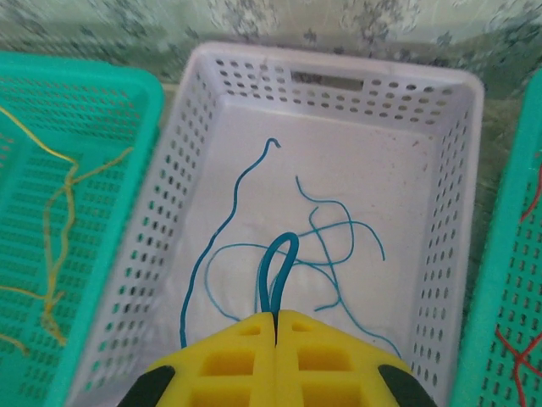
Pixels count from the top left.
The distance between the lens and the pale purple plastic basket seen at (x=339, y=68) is 28.6 cm.
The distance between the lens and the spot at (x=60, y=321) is 33.0 cm.
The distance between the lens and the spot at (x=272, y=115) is 36.7 cm.
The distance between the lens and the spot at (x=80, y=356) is 22.6 cm.
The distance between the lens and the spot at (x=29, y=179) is 38.7 cm.
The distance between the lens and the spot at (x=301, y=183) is 34.0 cm.
